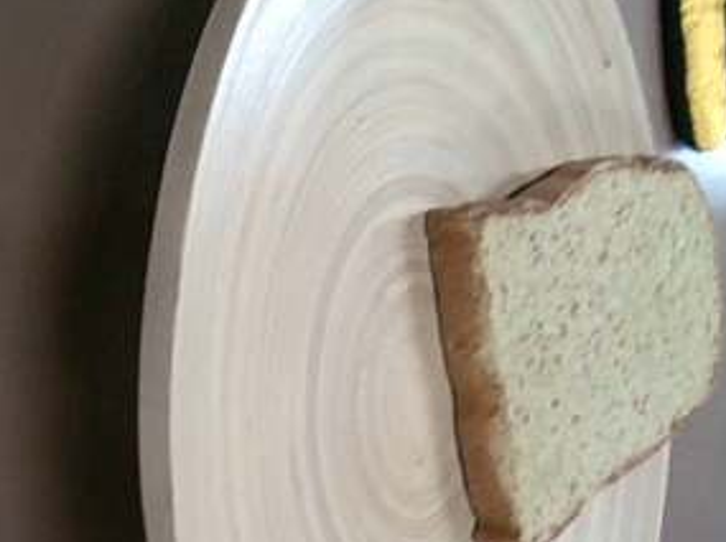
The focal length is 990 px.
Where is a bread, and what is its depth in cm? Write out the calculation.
Position in the image: (579, 304)
Endpoints: (559, 169), (609, 481)
Apparent span = sqrt((609 - 559)^2 + (481 - 169)^2) = 316 px
True span: about 11.0 cm
Depth = focal length * true span / apparent span = 990 * 11.0 / 316 = 34.5 cm
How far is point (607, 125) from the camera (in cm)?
35.9
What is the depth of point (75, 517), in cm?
20.9
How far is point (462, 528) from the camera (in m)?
0.32
